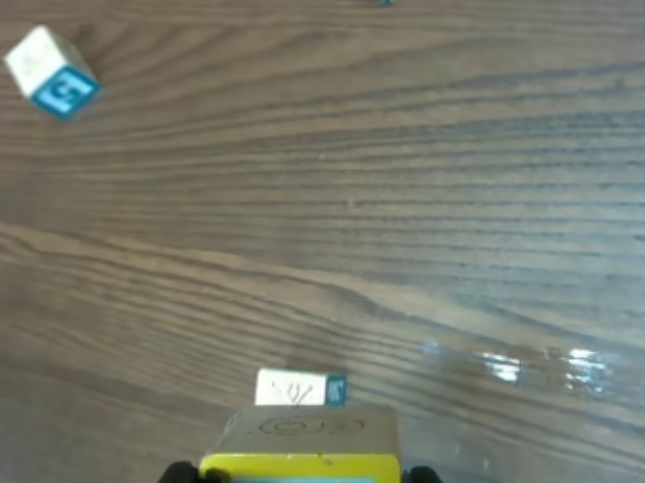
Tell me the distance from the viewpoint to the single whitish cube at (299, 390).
25.2 centimeters.
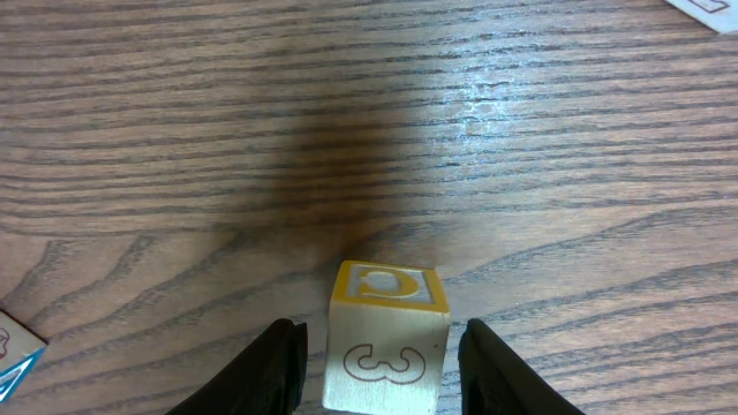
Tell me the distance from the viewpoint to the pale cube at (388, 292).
9.7 centimeters.
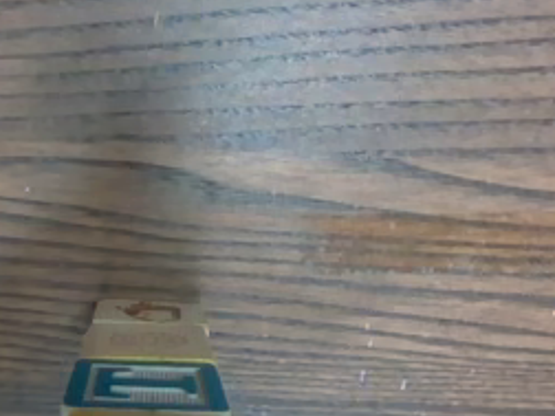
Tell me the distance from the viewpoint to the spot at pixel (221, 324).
21.2 centimeters.
